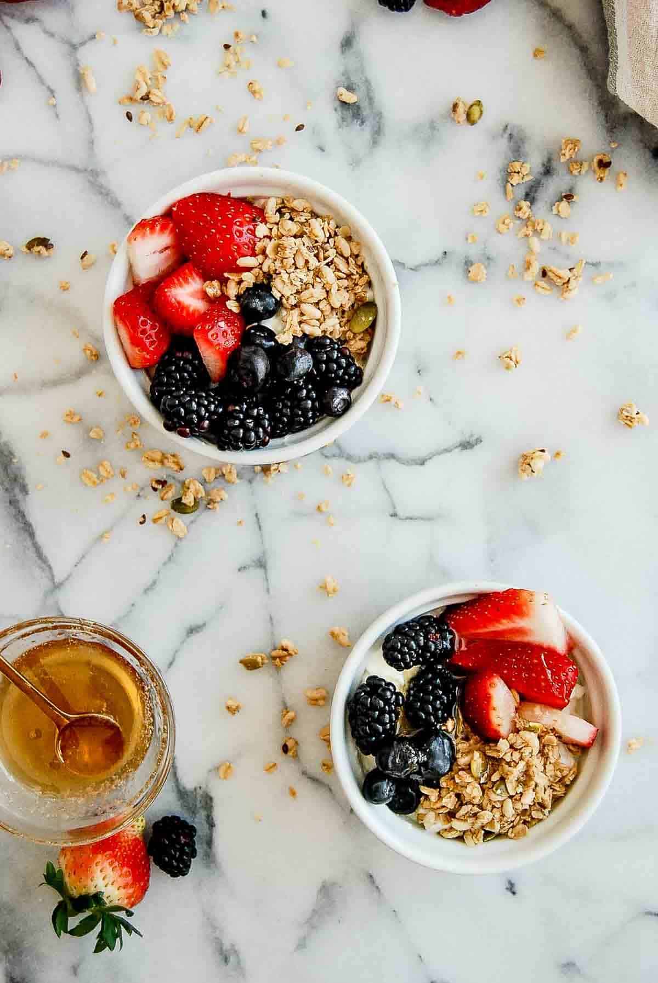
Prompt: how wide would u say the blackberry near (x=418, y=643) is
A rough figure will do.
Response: 2 cm.

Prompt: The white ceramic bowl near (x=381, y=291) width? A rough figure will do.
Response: 11 cm.

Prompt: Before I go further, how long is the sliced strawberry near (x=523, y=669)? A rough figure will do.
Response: 5 cm.

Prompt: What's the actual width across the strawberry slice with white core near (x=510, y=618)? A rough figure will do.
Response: 2 cm.

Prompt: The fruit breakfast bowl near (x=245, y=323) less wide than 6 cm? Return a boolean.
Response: False

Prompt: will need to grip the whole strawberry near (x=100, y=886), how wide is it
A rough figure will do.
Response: 4 cm.

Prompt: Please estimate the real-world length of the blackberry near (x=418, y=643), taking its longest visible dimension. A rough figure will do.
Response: 3 cm.

